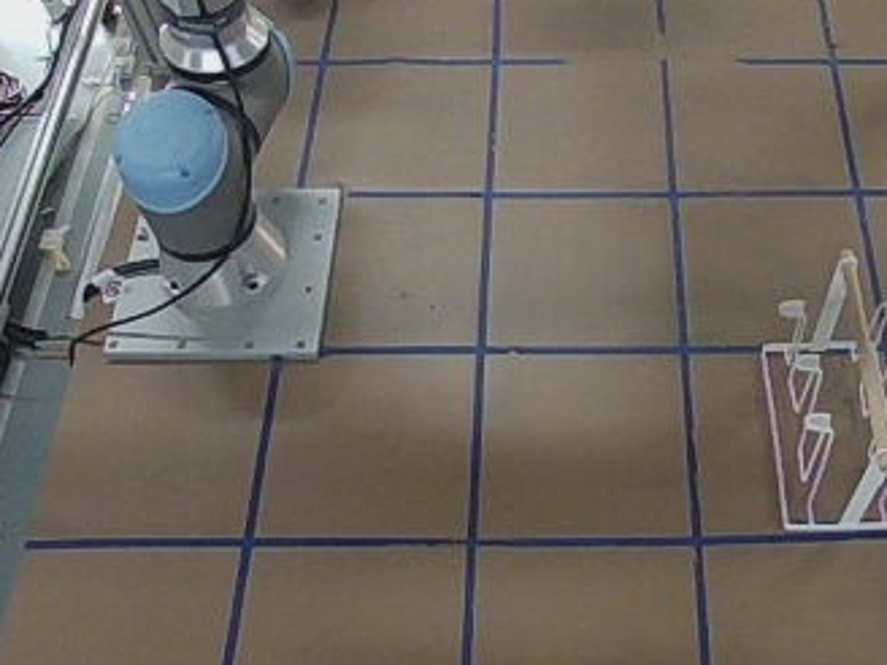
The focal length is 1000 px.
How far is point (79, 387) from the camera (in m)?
1.15
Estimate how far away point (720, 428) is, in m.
1.12
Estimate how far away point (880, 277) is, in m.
1.23
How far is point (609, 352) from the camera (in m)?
1.18
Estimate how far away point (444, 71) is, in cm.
140.2
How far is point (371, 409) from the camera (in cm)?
114.3
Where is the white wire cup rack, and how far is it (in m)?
(842, 439), 1.111 m
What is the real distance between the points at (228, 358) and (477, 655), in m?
0.47
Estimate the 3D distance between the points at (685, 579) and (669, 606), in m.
0.03
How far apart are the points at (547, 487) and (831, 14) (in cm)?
85.8
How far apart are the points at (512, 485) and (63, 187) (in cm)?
176.0
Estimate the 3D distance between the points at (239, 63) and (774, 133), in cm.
68.9
